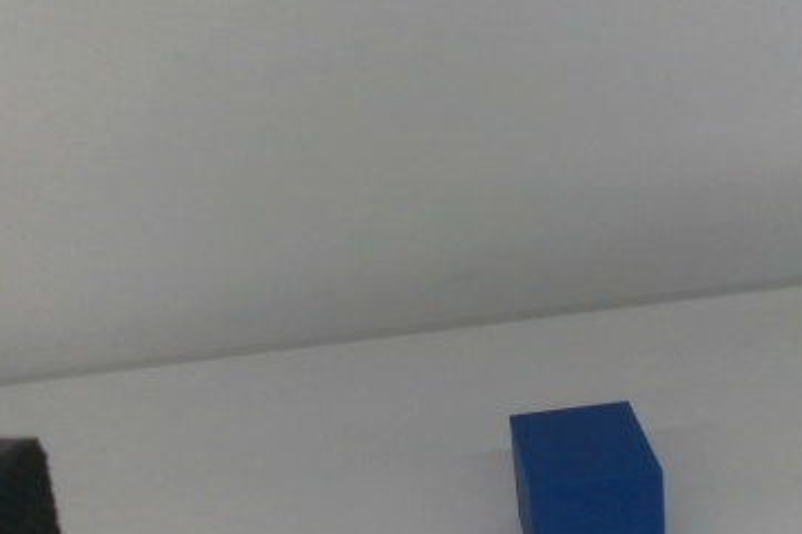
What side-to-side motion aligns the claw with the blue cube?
63 millimetres to the right
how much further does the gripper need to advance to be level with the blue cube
218 millimetres
